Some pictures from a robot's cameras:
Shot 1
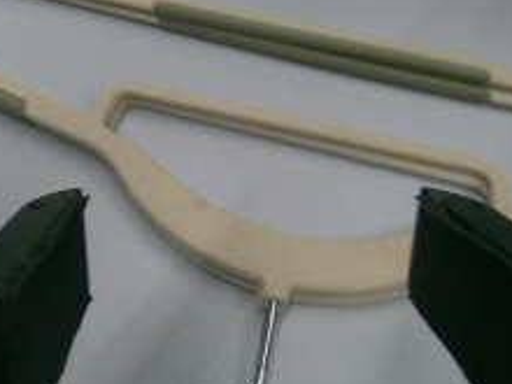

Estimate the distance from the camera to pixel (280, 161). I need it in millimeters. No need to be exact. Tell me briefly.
In camera coordinates, pixel (280, 161) has a depth of 193 mm.
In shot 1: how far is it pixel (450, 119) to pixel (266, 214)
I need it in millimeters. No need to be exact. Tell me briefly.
The estimated distance from pixel (266, 214) to pixel (450, 119) is 96 mm.
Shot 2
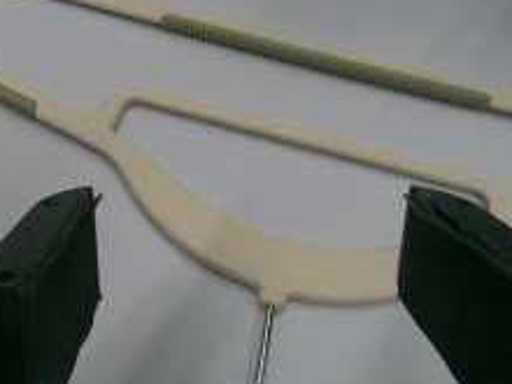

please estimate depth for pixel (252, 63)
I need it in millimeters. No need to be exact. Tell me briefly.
Along the camera's viewing axis, pixel (252, 63) is 226 mm out.
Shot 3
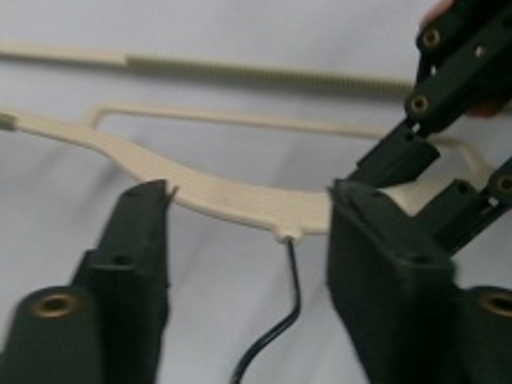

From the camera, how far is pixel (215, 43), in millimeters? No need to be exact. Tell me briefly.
Pixel (215, 43) sits 272 mm from the camera.
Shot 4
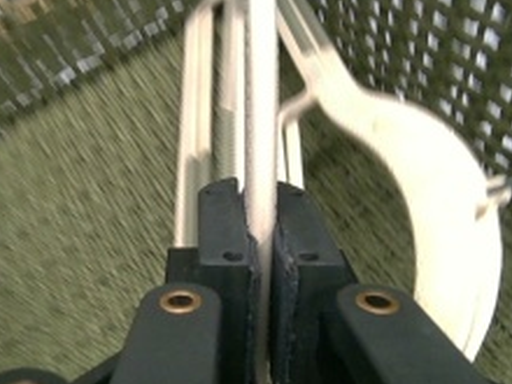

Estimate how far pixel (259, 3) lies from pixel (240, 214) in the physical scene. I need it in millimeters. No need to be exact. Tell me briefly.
The straight-line distance between pixel (240, 214) and pixel (259, 3) is 38 mm.
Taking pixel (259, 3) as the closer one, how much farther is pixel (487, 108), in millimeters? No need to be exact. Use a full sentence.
The front-to-back separation from pixel (259, 3) back to pixel (487, 108) is 126 mm.
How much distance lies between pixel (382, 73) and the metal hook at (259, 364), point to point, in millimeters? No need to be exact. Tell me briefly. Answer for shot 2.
Pixel (382, 73) and the metal hook at (259, 364) are 145 mm apart.
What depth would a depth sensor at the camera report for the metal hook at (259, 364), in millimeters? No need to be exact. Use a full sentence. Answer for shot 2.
The estimated depth of the metal hook at (259, 364) from the camera is 146 mm.
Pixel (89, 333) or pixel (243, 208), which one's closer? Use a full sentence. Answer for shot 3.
Between pixel (243, 208) and pixel (89, 333), the one more in the foreground is pixel (89, 333).
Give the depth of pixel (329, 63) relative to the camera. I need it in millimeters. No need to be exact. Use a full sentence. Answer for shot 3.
From where the picture was taken, pixel (329, 63) is about 272 mm away.
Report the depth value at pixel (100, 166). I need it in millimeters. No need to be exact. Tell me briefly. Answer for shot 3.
The z-distance from the camera to pixel (100, 166) is 220 mm.
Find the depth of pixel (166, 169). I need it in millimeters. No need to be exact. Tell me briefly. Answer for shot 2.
The range from the camera to pixel (166, 169) is 182 mm.
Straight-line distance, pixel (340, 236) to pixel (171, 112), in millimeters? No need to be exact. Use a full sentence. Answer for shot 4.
In the real scene, pixel (340, 236) and pixel (171, 112) are separated by 125 mm, point to point.
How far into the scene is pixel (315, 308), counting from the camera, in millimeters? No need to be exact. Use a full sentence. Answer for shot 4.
From where the picture was taken, pixel (315, 308) is about 81 mm away.
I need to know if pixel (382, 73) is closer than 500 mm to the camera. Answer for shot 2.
yep
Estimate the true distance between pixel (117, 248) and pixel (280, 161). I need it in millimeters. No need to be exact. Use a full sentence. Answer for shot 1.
Measured point to point, pixel (117, 248) and pixel (280, 161) are 69 mm apart.
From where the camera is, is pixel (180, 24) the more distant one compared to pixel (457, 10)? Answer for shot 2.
nope
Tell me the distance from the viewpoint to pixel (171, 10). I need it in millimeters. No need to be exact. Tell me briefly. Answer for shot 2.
The camera depth at pixel (171, 10) is 234 mm.
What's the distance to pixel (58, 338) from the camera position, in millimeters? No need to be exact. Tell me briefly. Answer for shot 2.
Measured from the camera, pixel (58, 338) is 76 mm away.
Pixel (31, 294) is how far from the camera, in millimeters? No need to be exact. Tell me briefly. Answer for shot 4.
The picture puts pixel (31, 294) at a depth of 243 mm.
